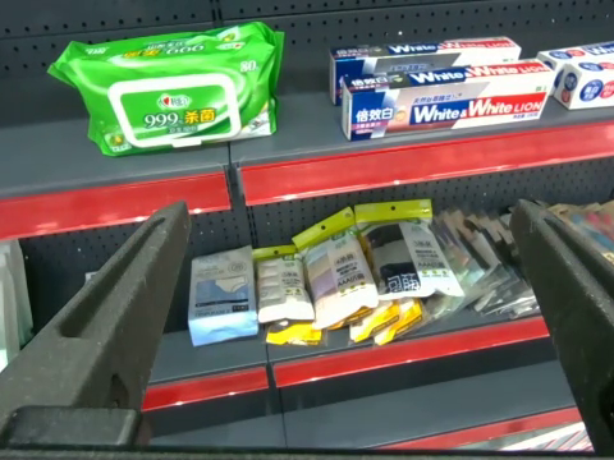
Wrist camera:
How much further from the lens than the point at (x=100, y=113) is the point at (x=532, y=31)?
Answer: Around 25.5cm, I think.
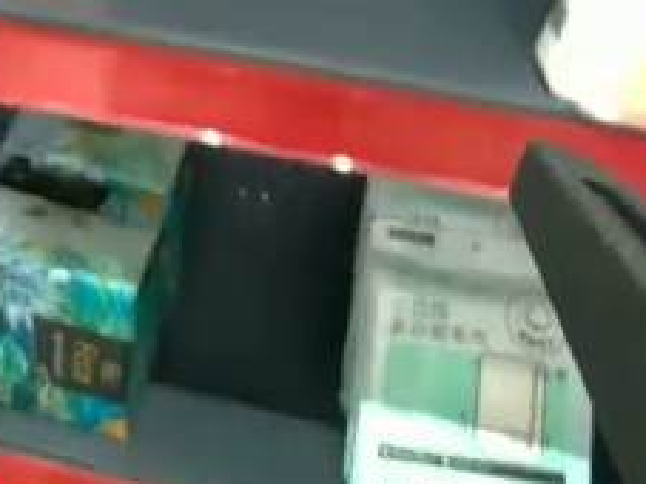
How much further from the lens than the point at (x=607, y=21) is the point at (x=15, y=419)?
Answer: Around 25.0cm, I think.
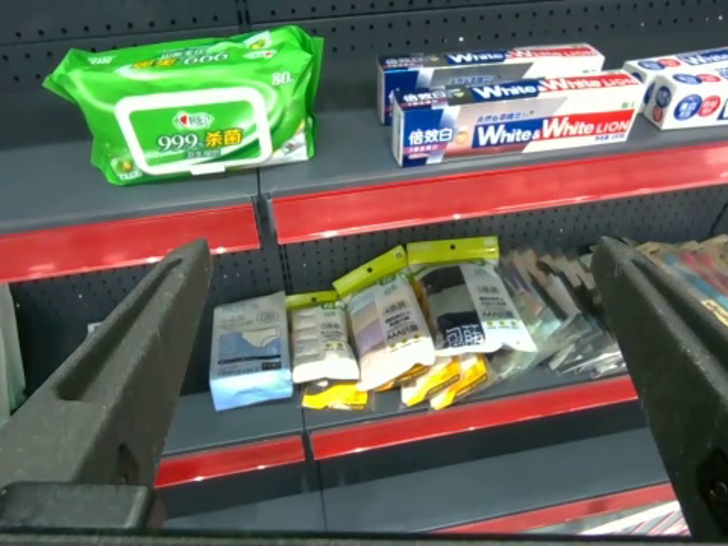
How much further from the lens than the point at (x=138, y=123) is the point at (x=584, y=413)?
Answer: Around 60.4cm, I think.
